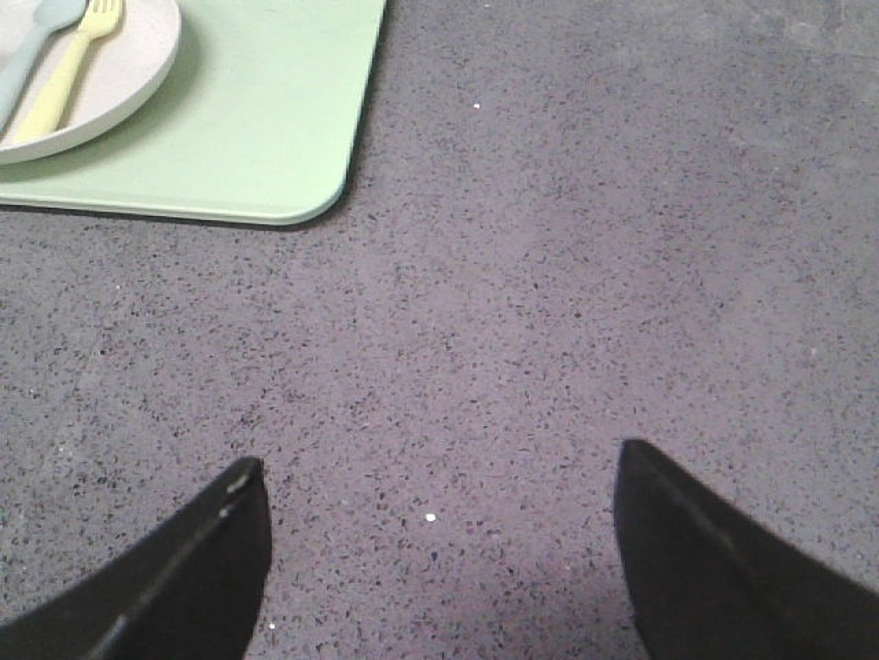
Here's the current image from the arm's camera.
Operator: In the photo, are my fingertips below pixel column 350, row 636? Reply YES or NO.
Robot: NO.
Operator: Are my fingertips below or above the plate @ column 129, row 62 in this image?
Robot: Below.
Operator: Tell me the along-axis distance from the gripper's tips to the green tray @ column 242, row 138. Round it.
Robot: 0.32m.
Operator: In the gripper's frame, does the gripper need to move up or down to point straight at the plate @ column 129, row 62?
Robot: Up.
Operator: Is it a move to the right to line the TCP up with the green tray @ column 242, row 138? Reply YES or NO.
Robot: NO.
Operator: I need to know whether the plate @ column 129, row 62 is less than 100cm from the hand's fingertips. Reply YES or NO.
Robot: YES.
